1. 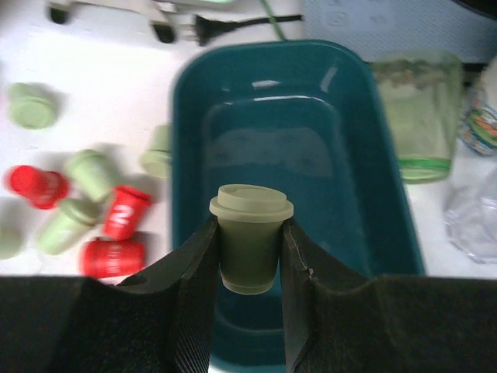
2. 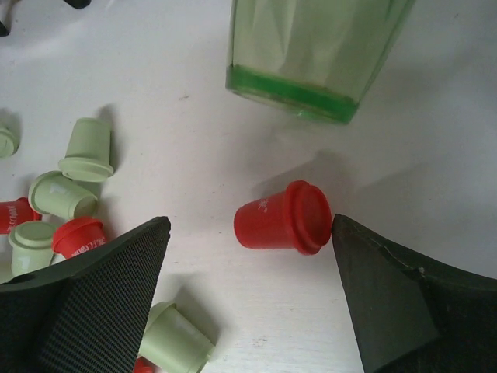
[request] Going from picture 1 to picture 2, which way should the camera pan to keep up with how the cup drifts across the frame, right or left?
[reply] Right.
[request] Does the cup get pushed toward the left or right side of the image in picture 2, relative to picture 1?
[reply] Right.
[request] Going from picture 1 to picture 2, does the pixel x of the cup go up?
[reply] Yes.
